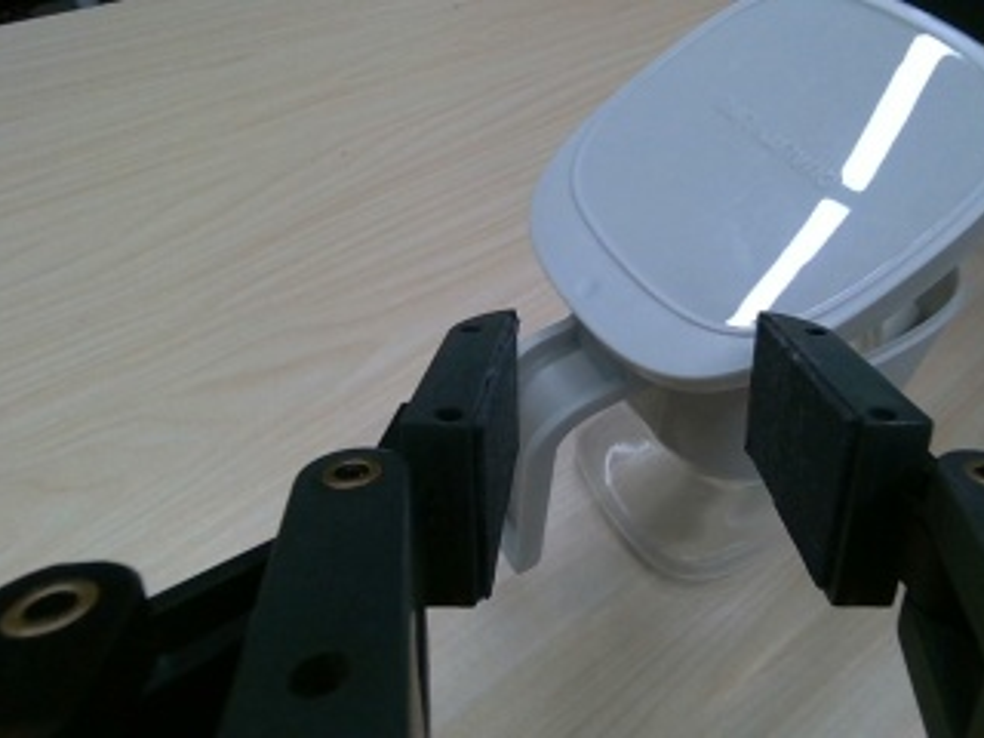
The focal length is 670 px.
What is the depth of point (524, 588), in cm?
20.4
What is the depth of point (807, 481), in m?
0.086
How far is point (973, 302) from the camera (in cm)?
29.4
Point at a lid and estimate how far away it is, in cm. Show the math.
Pixel: (785, 176)
Opposite edges: (591, 329), (967, 37)
Size in the image = √((967 − 591)² + (329 − 37)²) = 476 px
Real size ≈ 9.6 cm
Distance = focal length × real size / size in the image = 670 × 9.6 / 476 = 13.5 cm
